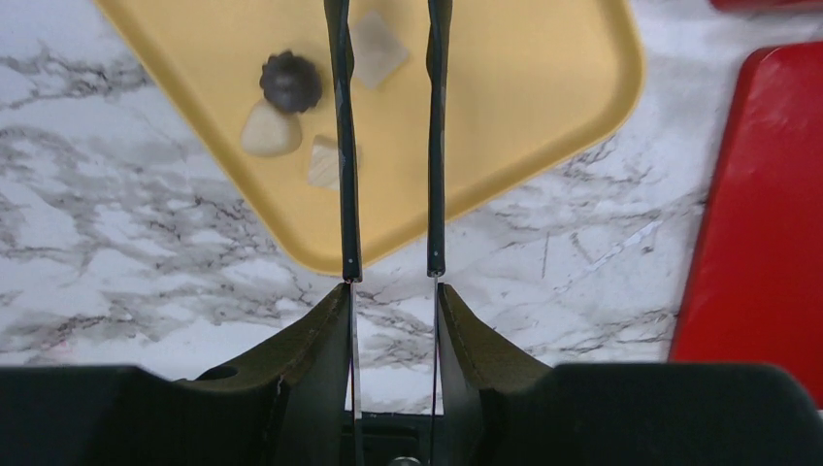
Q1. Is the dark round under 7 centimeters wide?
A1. Yes.

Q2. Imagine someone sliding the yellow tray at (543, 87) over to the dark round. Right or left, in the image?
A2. left

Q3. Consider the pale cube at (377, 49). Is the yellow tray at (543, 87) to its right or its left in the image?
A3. right

